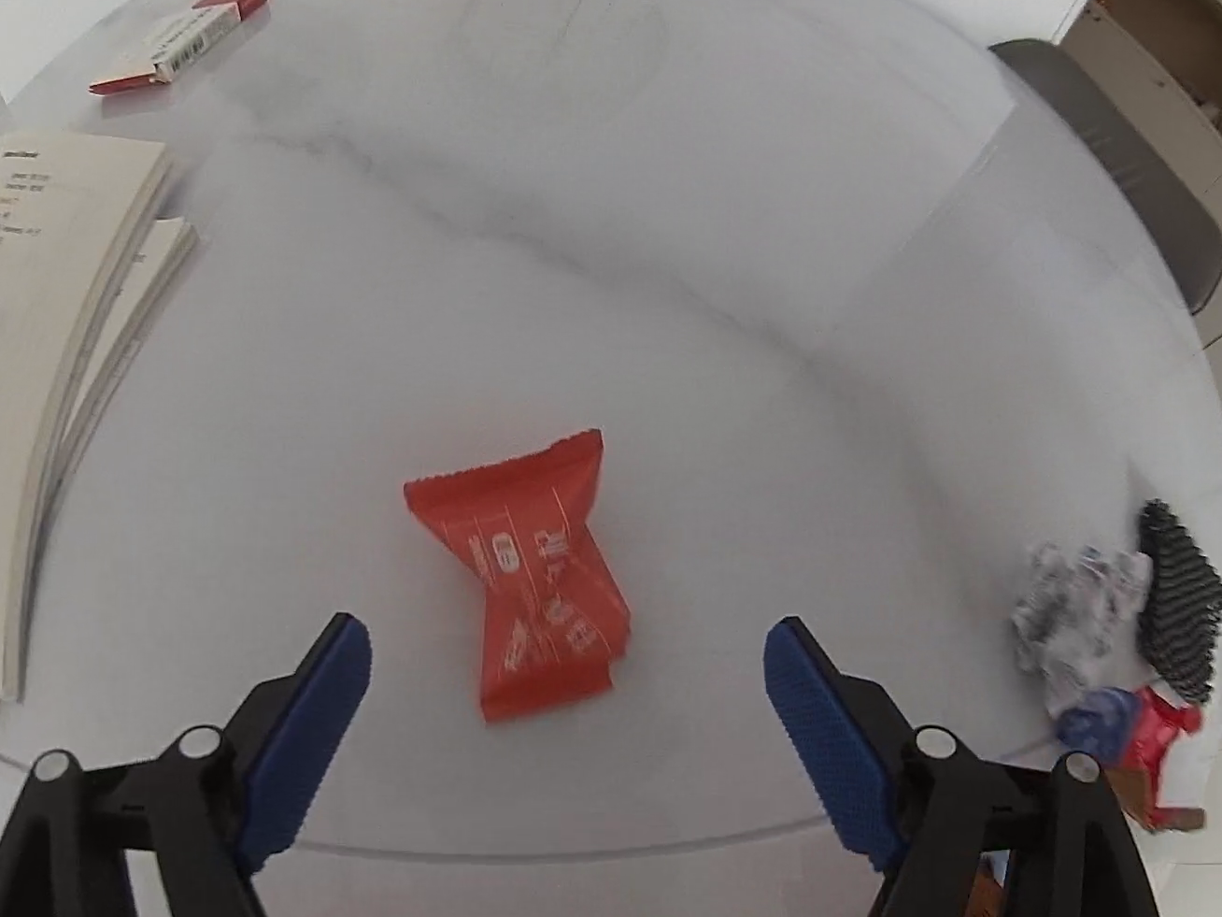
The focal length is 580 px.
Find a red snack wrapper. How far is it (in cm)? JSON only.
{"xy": [542, 567], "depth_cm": 14.9}
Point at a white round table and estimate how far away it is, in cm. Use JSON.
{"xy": [670, 246], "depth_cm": 22.2}
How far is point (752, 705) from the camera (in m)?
0.165
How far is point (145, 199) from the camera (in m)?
0.189
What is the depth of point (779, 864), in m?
0.148
